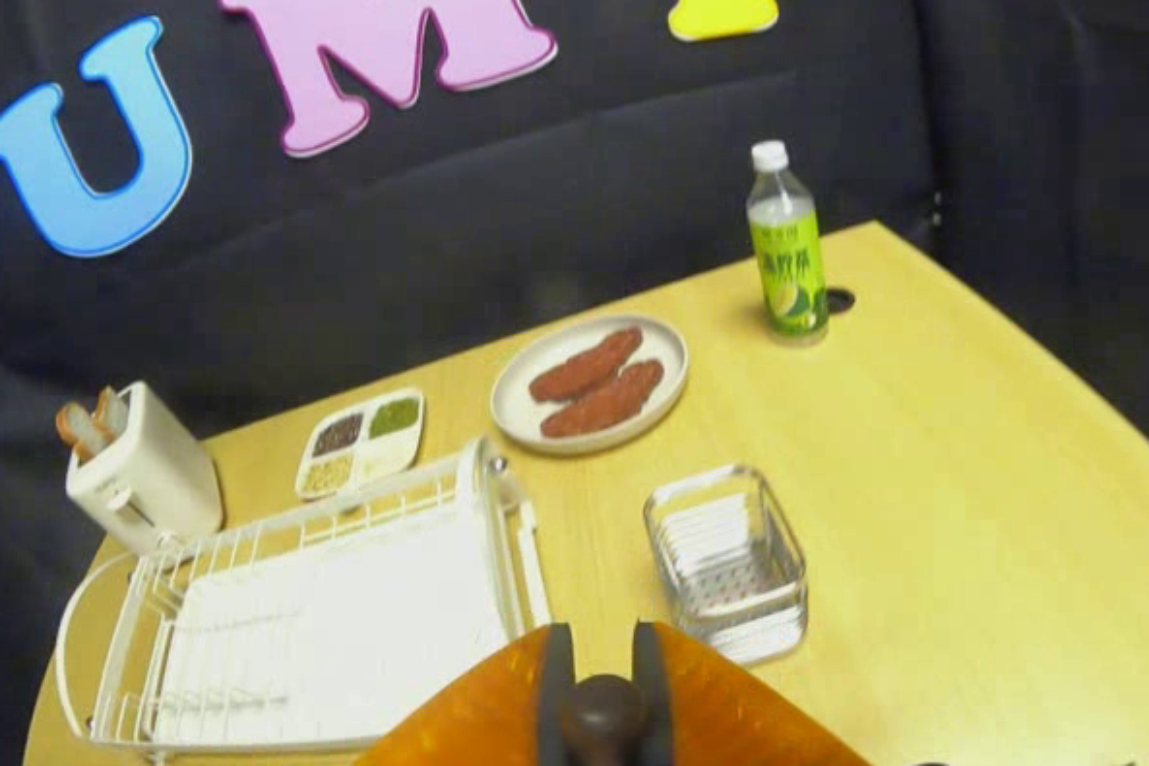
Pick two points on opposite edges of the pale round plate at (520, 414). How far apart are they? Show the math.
True span ≈ 19.7 cm
Edges: (492, 418), (687, 353)
Apparent span = √((687 - 492)² + (418 - 353)²) = 206 px
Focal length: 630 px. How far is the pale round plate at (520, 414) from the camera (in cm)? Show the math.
Distance from the camera = focal length · true span / apparent span = 630 · 19.7 / 206 = 60.2 cm
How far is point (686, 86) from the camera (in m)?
0.721
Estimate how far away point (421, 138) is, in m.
0.682
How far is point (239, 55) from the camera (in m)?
0.560
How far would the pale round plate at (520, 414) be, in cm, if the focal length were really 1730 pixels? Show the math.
Distance from the camera = focal length · true span / apparent span = 1730 · 19.7 / 206 = 165.4 cm
